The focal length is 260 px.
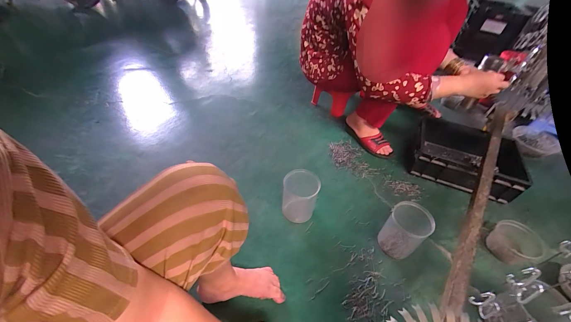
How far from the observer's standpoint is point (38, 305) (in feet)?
0.571

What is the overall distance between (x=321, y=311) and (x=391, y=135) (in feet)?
2.585

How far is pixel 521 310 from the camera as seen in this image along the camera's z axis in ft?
1.934

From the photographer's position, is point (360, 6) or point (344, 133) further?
point (344, 133)

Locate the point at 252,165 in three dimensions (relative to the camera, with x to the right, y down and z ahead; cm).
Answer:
(-12.4, 1.8, 96.8)

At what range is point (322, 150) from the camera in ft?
3.287

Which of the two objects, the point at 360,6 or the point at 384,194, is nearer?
the point at 360,6

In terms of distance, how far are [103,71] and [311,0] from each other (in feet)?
3.731

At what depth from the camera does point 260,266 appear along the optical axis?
0.688 meters

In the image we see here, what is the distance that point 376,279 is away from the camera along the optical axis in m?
0.673

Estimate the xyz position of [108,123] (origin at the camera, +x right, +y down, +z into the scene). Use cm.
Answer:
(-71.4, -15.2, 103.9)

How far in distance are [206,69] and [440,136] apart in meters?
1.194

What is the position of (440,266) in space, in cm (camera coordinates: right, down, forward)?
(42.6, 28.9, 70.6)

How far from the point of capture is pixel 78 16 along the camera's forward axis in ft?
6.712

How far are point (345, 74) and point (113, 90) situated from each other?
42.93 inches

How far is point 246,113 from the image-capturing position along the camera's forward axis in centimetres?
116.6

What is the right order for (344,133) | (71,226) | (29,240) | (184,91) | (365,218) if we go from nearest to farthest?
(29,240), (71,226), (365,218), (344,133), (184,91)

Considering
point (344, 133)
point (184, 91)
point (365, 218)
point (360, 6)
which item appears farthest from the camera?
point (184, 91)

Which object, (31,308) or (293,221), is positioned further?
(293,221)

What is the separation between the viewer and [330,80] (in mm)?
993

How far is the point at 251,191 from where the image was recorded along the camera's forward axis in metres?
0.876

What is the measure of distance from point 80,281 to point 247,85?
1.233 metres

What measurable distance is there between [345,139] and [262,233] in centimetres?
53.7
